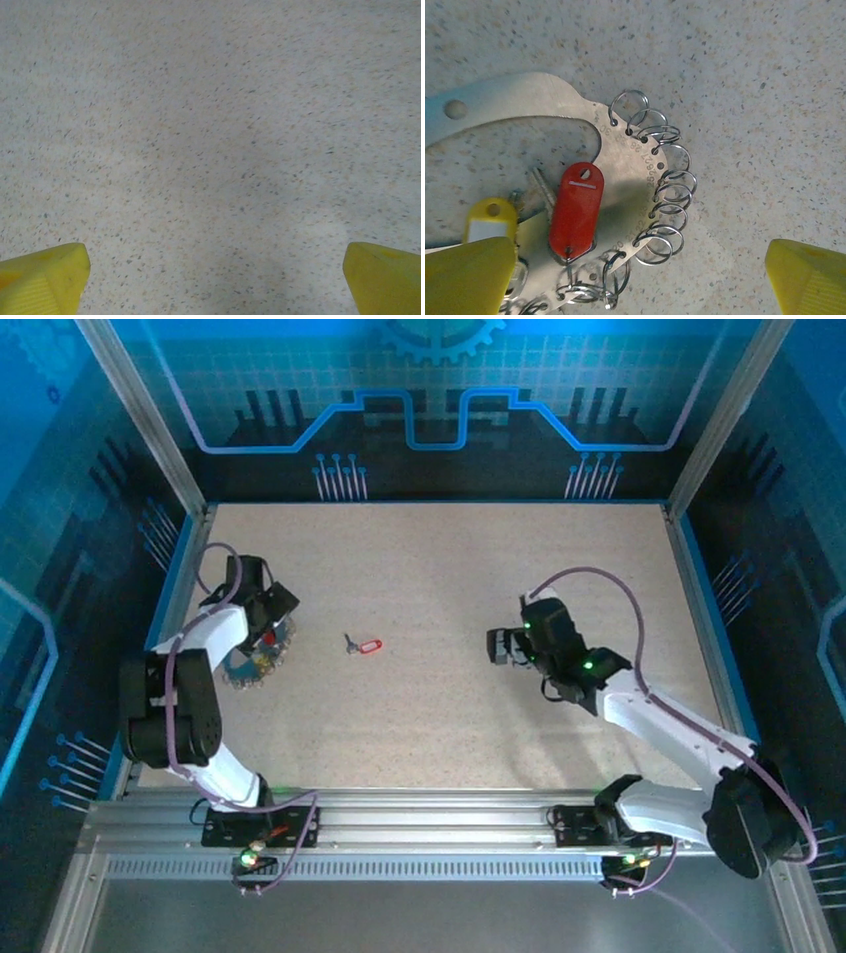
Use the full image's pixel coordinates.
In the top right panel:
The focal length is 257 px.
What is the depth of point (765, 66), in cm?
17.5
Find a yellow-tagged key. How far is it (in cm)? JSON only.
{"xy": [490, 220], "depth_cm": 12.1}
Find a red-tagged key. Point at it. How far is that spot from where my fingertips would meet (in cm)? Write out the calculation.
Where the fingertips would meet: pixel (638, 251), depth: about 9.3 cm
Red-tagged key: pixel (576, 208), depth: about 12.9 cm
Forward = object depth - fingertip depth = 12.9 - 9.3 = 3.6 cm
Right of the fingertips: about -3.1 cm
Down from the fingertips: about -0.8 cm
Distance = sqrt(forward^2 + right^2 + down^2) = sqrt(3.6^2 + (-3.1)^2 + (-0.8)^2) = 4.8 cm
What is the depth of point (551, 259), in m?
0.136
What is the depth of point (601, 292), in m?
0.143
